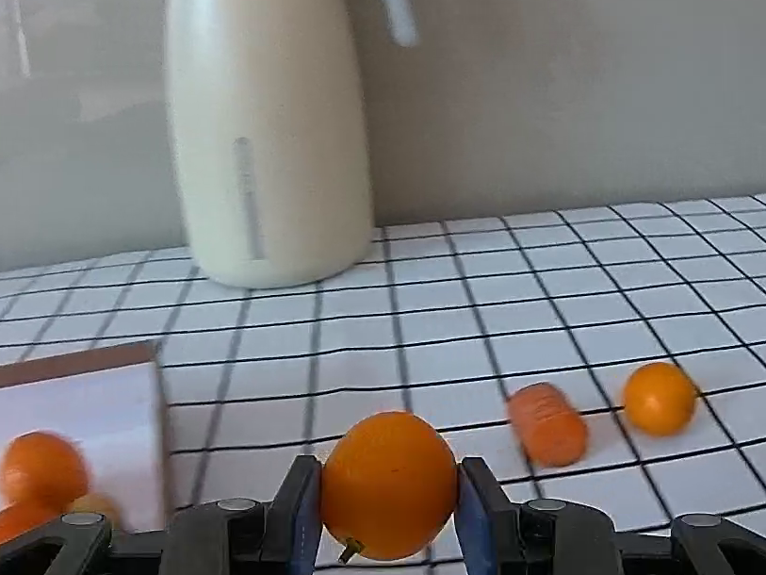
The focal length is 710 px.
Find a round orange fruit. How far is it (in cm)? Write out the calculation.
Pixel: (388, 477)
Opposite edges: (388, 412), (388, 559)
Size in the image = 559 - 412 = 147 px
True size ≈ 3.2 cm
Depth = focal length * true size / size in the image = 710 * 3.2 / 147 = 15.5 cm
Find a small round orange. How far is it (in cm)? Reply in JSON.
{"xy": [660, 396], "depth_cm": 28.7}
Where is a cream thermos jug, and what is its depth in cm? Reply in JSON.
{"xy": [262, 73], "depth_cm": 41.0}
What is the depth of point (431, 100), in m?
0.539
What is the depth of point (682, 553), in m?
0.086
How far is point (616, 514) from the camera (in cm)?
25.8
